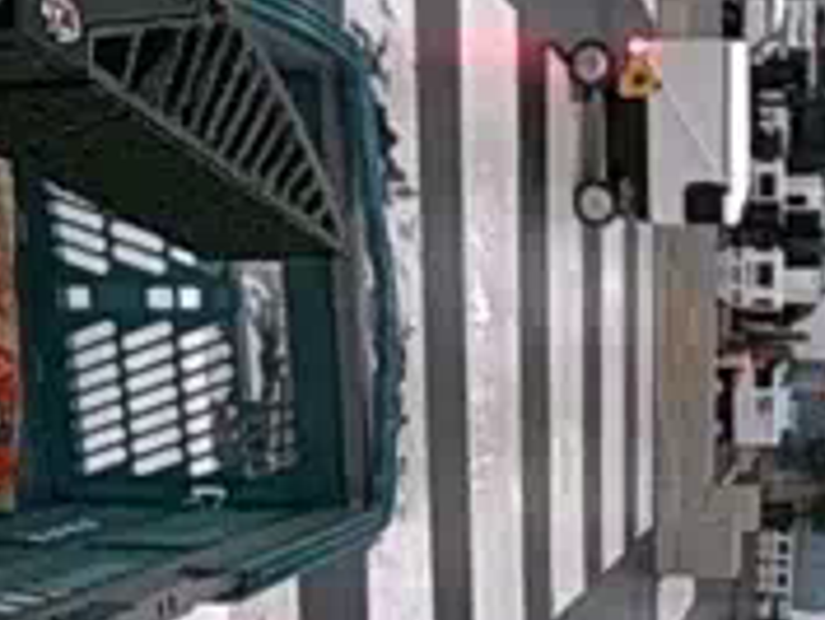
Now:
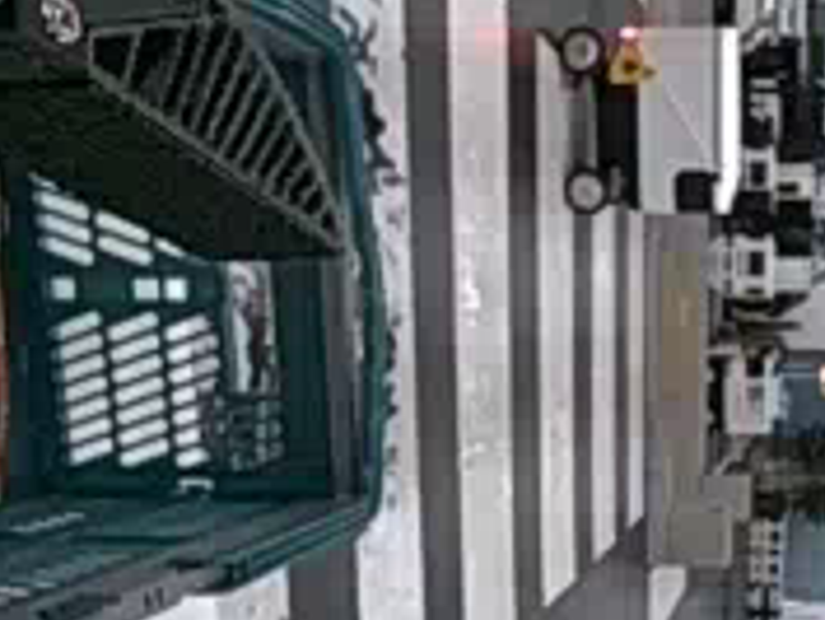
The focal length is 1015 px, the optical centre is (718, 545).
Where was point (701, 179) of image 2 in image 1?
[710, 191]
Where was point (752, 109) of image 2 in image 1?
[761, 121]
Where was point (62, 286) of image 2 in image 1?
[78, 295]
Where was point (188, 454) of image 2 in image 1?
[201, 463]
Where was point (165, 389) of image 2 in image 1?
[178, 398]
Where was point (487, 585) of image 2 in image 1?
[496, 595]
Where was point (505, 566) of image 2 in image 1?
[514, 576]
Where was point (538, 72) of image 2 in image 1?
[548, 85]
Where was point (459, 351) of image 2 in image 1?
[469, 362]
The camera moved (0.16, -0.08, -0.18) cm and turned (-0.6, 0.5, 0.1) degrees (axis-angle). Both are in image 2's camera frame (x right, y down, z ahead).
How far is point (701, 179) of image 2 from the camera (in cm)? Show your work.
In image 1: (710, 191)
Lens distortion: small
Corrected for the turn = (710, 191) rotated by (0.6, -0.5, -0.1) degrees = (700, 179)
Parallax in x = 700 - 701 = -1 px, too small to triangulate
Depth by eye ~ 418.0 cm
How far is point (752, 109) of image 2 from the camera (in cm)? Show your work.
In image 1: (761, 121)
Lens distortion: small
Corrected for the turn = (761, 121) rotated by (0.6, -0.5, -0.1) degrees = (752, 109)
Parallax in x = 752 - 752 = 0 px, too small to triangulate
Depth by eye ~ 826.9 cm
